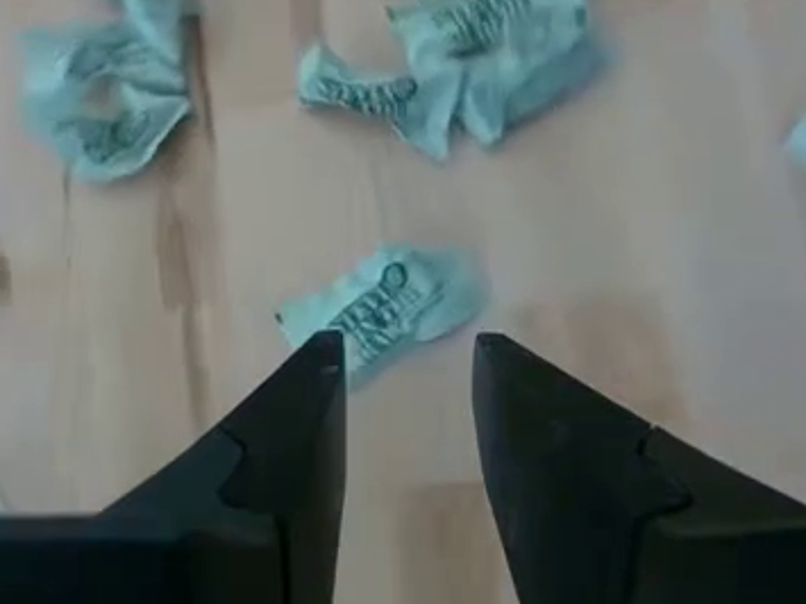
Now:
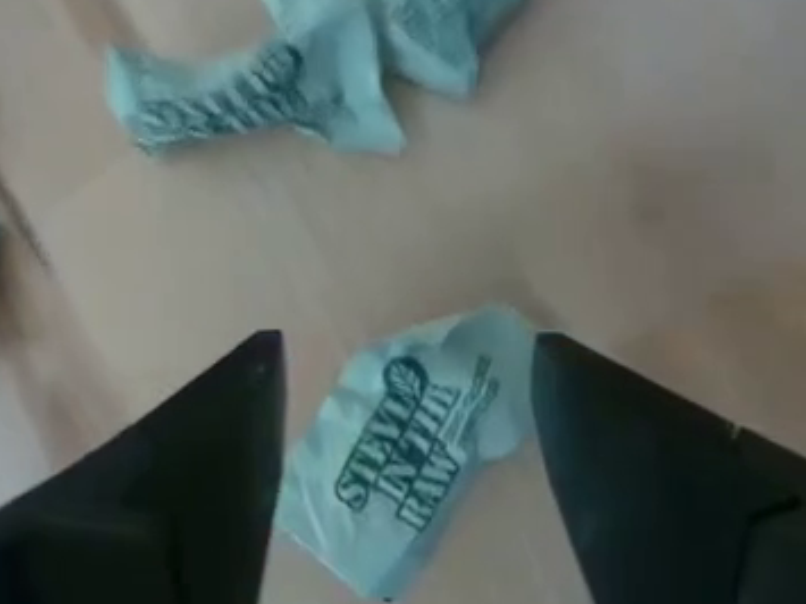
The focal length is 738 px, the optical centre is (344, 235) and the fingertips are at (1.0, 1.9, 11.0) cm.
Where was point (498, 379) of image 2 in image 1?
[444, 295]
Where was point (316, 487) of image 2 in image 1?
[318, 319]
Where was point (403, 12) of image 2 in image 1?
[476, 91]
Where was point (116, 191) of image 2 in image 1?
[274, 117]
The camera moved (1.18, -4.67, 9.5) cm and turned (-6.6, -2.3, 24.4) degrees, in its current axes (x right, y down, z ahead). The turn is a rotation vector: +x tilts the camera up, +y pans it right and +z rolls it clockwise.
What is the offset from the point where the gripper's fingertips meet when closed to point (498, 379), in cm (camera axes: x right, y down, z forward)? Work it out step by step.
Same point in image 1: (444, 295)
Lens distortion: small
With the camera's turn undone = (444, 295) rotated by (6.6, 2.3, -24.4) degrees = (472, 159)
Parallax in y = 159 - 379 = -220 px
Pixels from centre = 159 - 235 = -76 px
Depth = (focal length * move down - pixels from centre * move ahead) / parallax = (738 * (-4.67) - (-76) * 9.5) / (-220) = (-3446.46 - (-722)) / (-220) = -2724.46 / (-220) = 12.4 cm
Right of the camera = (x - centre x) * depth / focal length = (498 - 344) * 12.4 / 738 = 2.6 cm
Down from the camera = (y - centre y) * depth / focal length = (379 - 235) * 12.4 / 738 = 2.4 cm
From the fingertips = (right, down, depth) - fingertips = (2.6, 2.4, 12.4) - (1.0, 1.9, 11.0) = (1.6, 0.5, 1.4) cm
Between the fingers? maybe
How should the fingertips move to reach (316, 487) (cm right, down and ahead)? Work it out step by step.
Same point in image 1: (318, 319)
Lens distortion: small
With the camera's turn undone = (318, 319) rotated by (6.6, 2.3, -24.4) degrees = (366, 233)
Parallax in y = 233 - 487 = -254 px
Pixels from centre = 233 - 235 = -2 px
Depth = (focal length * move down - pixels from centre * move ahead) / parallax = (738 * (-4.67) - (-2) * 9.5) / (-254) = (-3446.46 - (-19)) / (-254) = -3427.46 / (-254) = 13.5 cm
Right of the camera = (x - centre x) * depth / focal length = (316 - 344) * 13.5 / 738 = -0.5 cm
Down from the camera = (y - centre y) * depth / focal length = (487 - 235) * 13.5 / 738 = 4.6 cm
From the fingertips = (right, down, depth) - fingertips = (-0.5, 4.6, 13.5) - (1.0, 1.9, 11.0) = (-1.5, 2.7, 2.5) cm
Between the fingers? no
